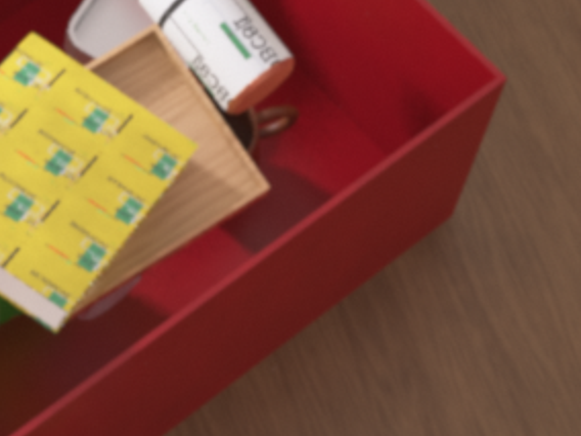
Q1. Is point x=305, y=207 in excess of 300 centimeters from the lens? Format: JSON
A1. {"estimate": false}

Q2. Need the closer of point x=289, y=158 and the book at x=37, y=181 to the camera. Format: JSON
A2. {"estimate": "book at x=37, y=181"}

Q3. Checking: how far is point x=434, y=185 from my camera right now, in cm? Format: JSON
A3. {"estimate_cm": 160}

